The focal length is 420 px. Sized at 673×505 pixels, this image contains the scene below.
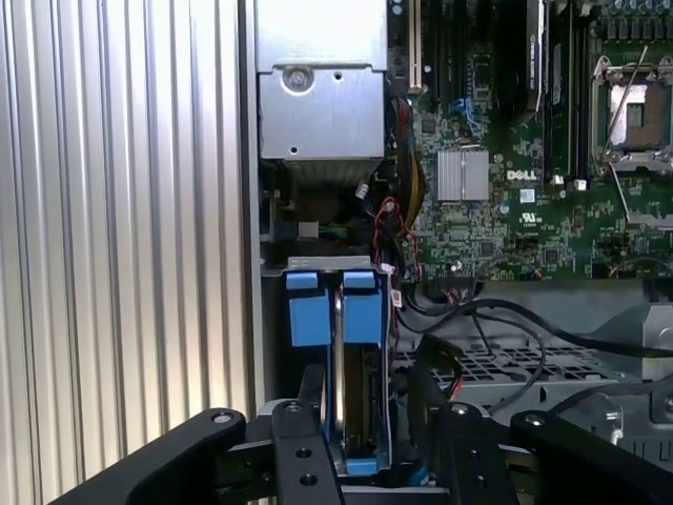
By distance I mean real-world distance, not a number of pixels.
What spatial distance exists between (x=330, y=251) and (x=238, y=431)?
17.0 centimetres

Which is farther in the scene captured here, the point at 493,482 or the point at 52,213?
the point at 52,213

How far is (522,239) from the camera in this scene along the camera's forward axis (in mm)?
361

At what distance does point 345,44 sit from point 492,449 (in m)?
0.191

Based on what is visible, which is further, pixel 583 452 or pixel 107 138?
pixel 107 138

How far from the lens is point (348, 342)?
22.6 centimetres

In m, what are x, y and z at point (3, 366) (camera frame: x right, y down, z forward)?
(-0.307, 0.100, 0.378)

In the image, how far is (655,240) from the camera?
36.5 centimetres

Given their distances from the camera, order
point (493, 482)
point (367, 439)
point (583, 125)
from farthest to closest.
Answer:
point (583, 125)
point (367, 439)
point (493, 482)

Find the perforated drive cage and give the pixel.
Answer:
[505,368]

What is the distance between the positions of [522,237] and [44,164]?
0.426 meters

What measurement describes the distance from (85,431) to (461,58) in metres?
0.472

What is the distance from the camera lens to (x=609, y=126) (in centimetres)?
35.4

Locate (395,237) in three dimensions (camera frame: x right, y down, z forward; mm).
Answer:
(40, -14, 283)

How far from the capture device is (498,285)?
0.373 metres

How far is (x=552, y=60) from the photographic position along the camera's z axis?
339mm

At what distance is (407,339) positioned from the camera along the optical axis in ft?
1.210

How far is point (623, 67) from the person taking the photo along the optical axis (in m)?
0.350

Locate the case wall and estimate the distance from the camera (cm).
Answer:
[253, 158], 20.4 cm

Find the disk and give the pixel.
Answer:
[363,390]
